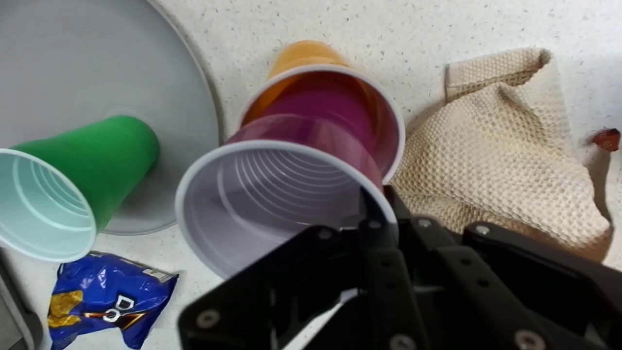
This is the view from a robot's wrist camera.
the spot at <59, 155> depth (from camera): 23.4 centimeters
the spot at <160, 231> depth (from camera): 39.0 centimeters
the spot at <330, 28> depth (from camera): 27.4 centimeters
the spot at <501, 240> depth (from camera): 11.5 centimeters
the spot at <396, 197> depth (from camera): 15.3 centimeters
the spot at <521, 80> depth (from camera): 26.6 centimeters
